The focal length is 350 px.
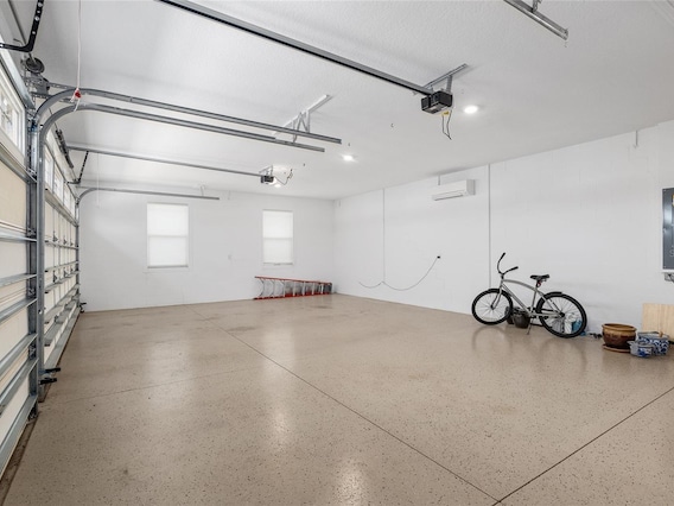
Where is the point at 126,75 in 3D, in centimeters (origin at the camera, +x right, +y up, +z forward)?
(-179, 151, 292)

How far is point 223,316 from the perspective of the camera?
6.43m

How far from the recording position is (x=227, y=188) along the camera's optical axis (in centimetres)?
826

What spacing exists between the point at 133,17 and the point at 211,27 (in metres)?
0.48

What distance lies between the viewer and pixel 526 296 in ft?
18.4

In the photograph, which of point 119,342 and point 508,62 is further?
point 119,342

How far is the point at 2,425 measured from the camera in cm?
193

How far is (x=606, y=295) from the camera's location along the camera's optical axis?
189 inches

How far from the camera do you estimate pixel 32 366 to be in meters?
2.52

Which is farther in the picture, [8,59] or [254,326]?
[254,326]

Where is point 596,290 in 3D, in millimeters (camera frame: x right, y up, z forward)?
(3620, -524, 4896)

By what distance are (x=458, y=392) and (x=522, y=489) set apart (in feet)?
3.88

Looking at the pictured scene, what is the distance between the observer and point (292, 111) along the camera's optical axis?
3.73 metres

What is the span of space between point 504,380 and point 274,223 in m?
7.30

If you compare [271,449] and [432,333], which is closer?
[271,449]

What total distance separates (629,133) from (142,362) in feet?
21.6

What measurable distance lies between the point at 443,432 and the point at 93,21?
353 centimetres

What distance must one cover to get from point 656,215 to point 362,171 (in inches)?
169

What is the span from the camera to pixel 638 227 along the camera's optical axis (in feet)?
14.8

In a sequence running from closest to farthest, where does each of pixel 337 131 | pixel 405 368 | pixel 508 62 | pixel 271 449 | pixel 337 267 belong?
pixel 271 449
pixel 508 62
pixel 405 368
pixel 337 131
pixel 337 267

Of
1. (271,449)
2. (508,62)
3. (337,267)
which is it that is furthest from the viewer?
(337,267)

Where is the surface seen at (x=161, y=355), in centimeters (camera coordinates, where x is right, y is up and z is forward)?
(-202, -118, 396)

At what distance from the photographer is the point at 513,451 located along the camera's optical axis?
2.04m
